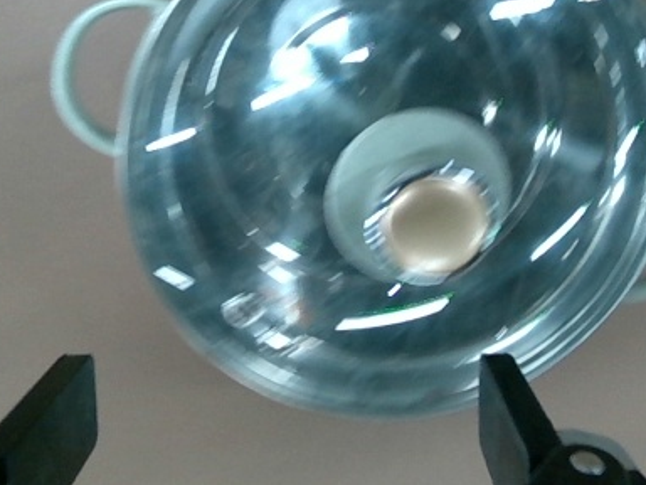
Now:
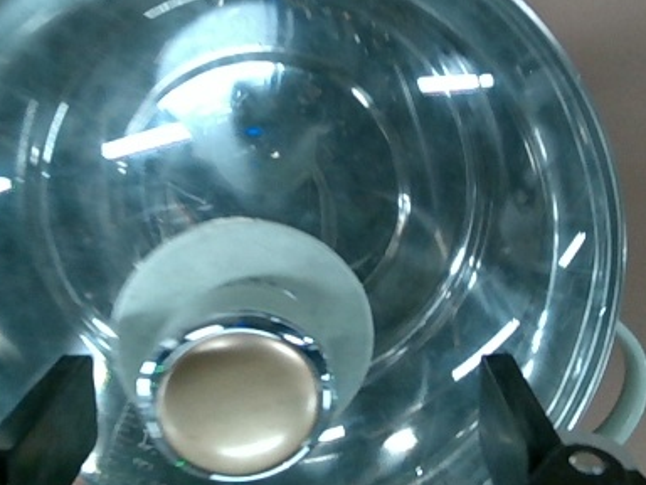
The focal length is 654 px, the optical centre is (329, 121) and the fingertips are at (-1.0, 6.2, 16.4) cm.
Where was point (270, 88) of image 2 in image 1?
[382, 30]
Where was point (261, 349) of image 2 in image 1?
[442, 191]
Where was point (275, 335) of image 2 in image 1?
[450, 180]
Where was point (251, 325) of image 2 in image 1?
[436, 174]
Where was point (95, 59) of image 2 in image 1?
[257, 25]
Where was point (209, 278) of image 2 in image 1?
[395, 153]
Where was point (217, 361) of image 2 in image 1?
[417, 202]
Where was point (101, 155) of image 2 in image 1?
[275, 93]
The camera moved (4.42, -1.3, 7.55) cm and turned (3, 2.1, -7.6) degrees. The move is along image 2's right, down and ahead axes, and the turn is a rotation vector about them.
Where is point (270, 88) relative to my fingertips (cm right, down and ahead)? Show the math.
Match in image 1: (382, 30)
Lens distortion: small
Without the rotation = (382, 30) rotated by (-3, -2.1, 7.6) degrees = (367, 71)
Shift in x = 367 - 270 = 97 px
Pixels from centre = 367 - 329 = 38 px
Depth = (focal length * move right - pixels from centre * move ahead) / shift = (654 * 4.42 - 38 * 7.55) / 97 = (2890.68 - 286.9) / 97 = 2603.78 / 97 = 26.8 cm
Right of the camera = (x - centre x) * depth / focal length = (270 - 329) * 26.8 / 654 = -2.4 cm
Down from the camera = (y - centre y) * depth / focal length = (88 - 121) * 26.8 / 654 = -1.4 cm
Offset = (right, down, depth) - fingertips = (-2.4, -1.4, 26.8) - (-1.0, 6.2, 16.4) = (-1.4, -7.6, 10.4) cm
Would closing now pinch that exact spot? no
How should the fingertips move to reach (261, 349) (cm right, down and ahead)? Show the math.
Match in image 1: (442, 191)
Lens distortion: small
Without the rotation = (442, 191) rotated by (-3, -2.1, 7.6) degrees = (406, 238)
Shift in x = 406 - 261 = 145 px
Pixels from centre = 406 - 329 = 77 px
Depth = (focal length * move right - pixels from centre * move ahead) / shift = (654 * 4.42 - 77 * 7.55) / 145 = (2890.68 - 581.35) / 145 = 2309.33 / 145 = 15.9 cm
Right of the camera = (x - centre x) * depth / focal length = (261 - 329) * 15.9 / 654 = -1.7 cm
Down from the camera = (y - centre y) * depth / focal length = (349 - 121) * 15.9 / 654 = 5.5 cm
Offset = (right, down, depth) - fingertips = (-1.7, 5.5, 15.9) - (-1.0, 6.2, 16.4) = (-0.7, -0.7, -0.5) cm
Would closing now pinch that exact spot? yes
